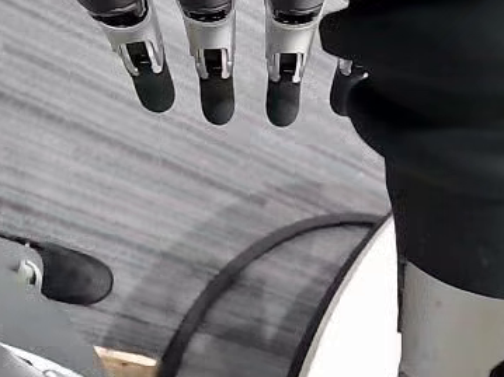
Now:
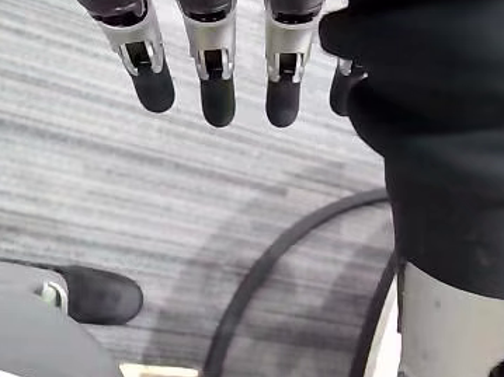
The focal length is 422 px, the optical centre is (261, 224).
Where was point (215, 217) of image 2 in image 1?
[194, 217]
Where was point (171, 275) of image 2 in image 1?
[144, 265]
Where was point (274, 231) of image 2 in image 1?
[247, 238]
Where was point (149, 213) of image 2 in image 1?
[131, 203]
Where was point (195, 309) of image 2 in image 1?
[162, 301]
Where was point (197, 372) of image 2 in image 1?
[155, 361]
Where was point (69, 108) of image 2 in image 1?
[70, 92]
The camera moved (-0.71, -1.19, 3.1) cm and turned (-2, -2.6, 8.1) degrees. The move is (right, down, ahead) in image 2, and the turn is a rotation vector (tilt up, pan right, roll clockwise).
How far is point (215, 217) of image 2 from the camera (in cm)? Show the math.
Match in image 1: (194, 217)
Lens distortion: small
Corrected for the turn = (194, 217) rotated by (2, 2.6, -8.1) degrees = (212, 211)
Parallax in y = 211 − 217 = -6 px, too small to triangulate
Estimated depth ≈ 62.1 cm
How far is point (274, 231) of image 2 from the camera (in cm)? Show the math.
Match in image 1: (247, 238)
Lens distortion: small
Corrected for the turn = (247, 238) rotated by (2, 2.6, -8.1) degrees = (267, 224)
Parallax in x = 267 − 274 = -7 px, too small to triangulate
Estimated depth ≈ 64.8 cm
